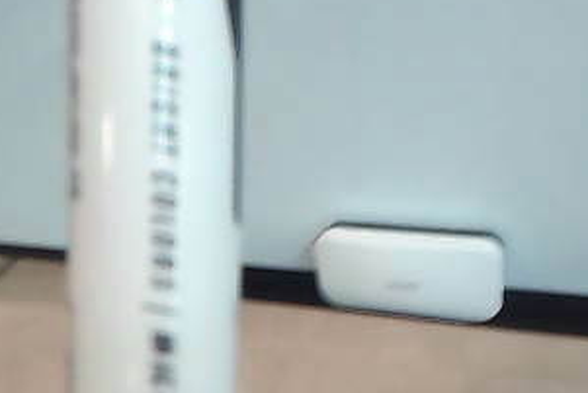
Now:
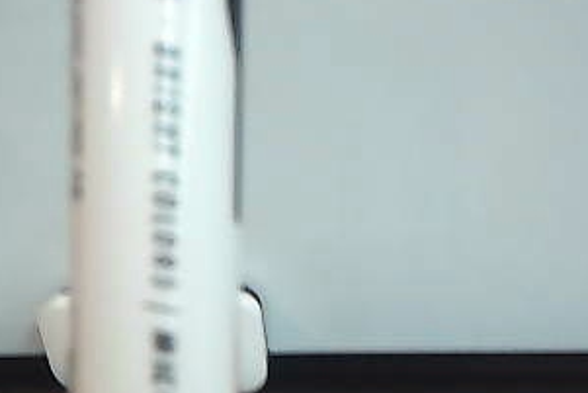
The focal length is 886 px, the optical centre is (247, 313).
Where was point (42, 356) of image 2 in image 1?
[310, 273]
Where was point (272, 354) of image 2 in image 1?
[507, 290]
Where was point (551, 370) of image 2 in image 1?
out of view
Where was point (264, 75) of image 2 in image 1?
[530, 71]
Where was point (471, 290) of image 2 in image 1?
out of view
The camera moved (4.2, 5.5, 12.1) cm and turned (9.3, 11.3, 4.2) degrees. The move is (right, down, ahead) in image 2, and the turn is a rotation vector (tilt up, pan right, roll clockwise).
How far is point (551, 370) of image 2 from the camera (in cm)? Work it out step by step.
In image 1: out of view, so can't triangulate
Depth by eye: about 47.3 cm
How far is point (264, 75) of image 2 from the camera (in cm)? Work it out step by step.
In image 1: (530, 71)
Lens distortion: small
Without the rotation = (530, 71) rotated by (-9.3, -11.3, -4.2) degrees = (329, 215)
Shift in y = 215 - 75 = 140 px
Pixels from centre = 215 - 313 = -98 px
Depth = (focal length * move down - pixels from centre * move ahead) / shift = (886 * 5.5 - (-98) * 12.1) / 140 = (4873 - (-1185.8)) / 140 = 6058.8 / 140 = 43.3 cm
